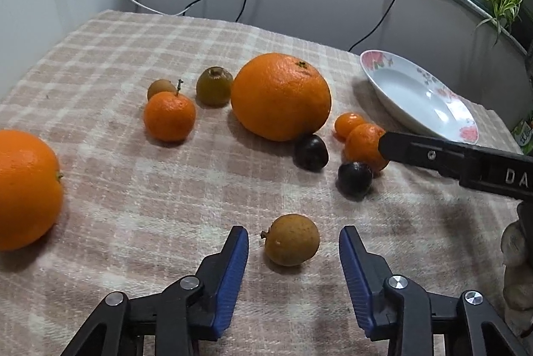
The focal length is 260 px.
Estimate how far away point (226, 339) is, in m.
0.101
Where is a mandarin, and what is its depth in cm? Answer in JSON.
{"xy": [169, 116], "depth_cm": 15.3}
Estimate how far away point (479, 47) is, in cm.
50.2
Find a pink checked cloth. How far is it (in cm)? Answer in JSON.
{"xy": [128, 180], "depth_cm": 13.9}
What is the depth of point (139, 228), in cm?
12.3
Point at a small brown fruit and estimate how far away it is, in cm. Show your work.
Pixel: (292, 239)
Opposite edges: (265, 256), (315, 225)
Span in pixels = sqrt((315 - 265)**2 + (256 - 225)**2) = 59 px
Actual span ~ 3.0 cm
Distance from the camera = focal length * actual span / span in pixels = 260 * 3.0 / 59 = 13.2 cm
